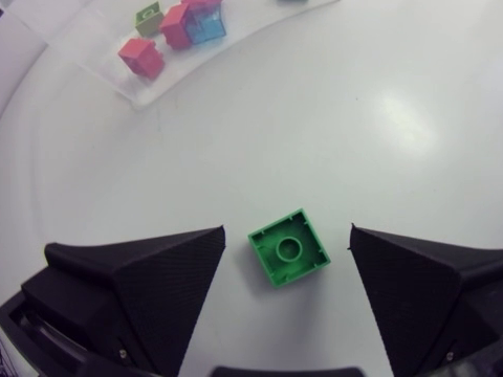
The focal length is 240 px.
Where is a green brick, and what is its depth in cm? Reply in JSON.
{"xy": [286, 244], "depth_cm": 11.9}
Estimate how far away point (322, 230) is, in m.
0.137
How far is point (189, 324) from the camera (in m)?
0.068
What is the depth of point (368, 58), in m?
0.168
